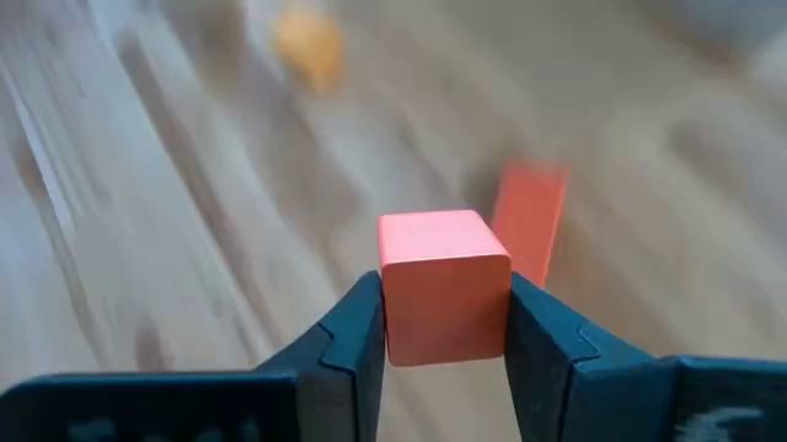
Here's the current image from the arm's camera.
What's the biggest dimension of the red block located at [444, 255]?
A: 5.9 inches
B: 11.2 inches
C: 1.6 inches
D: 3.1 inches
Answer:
C
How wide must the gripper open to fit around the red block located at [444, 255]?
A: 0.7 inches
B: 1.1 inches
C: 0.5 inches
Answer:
B
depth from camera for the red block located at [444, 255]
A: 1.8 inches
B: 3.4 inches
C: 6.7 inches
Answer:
B
